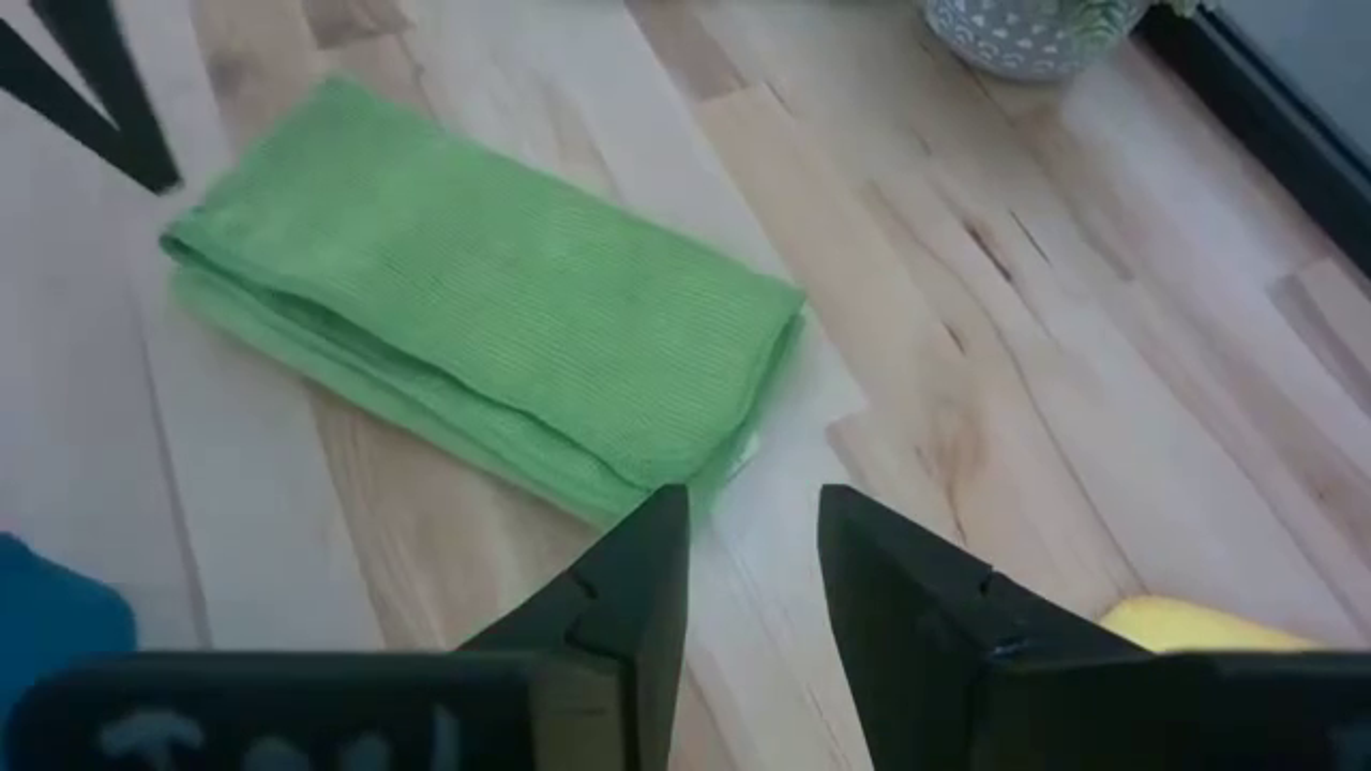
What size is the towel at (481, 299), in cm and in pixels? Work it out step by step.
Physical size ≈ 19.8 cm
Edges: (230, 174), (748, 432)
Apparent size = √((748 − 230)² + (432 − 174)²) = 579 px
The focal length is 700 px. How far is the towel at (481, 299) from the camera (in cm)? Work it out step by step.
Depth = focal length × physical size / apparent size = 700 × 19.8 / 579 = 23.9 cm
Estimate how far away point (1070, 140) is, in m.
0.304
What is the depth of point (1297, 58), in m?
0.311
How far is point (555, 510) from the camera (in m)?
0.224
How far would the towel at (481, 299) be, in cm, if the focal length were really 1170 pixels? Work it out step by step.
Depth = focal length × physical size / apparent size = 1170 × 19.8 / 579 = 40.0 cm
